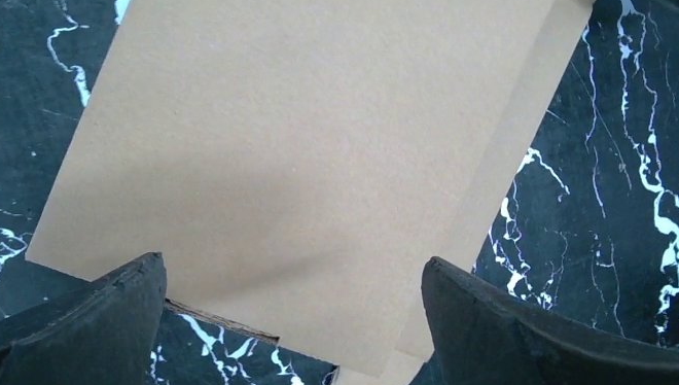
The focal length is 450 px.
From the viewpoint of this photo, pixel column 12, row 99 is 219 millimeters away.
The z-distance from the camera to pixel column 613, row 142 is 340 millimeters.
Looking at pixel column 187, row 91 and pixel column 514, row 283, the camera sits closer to pixel column 187, row 91.
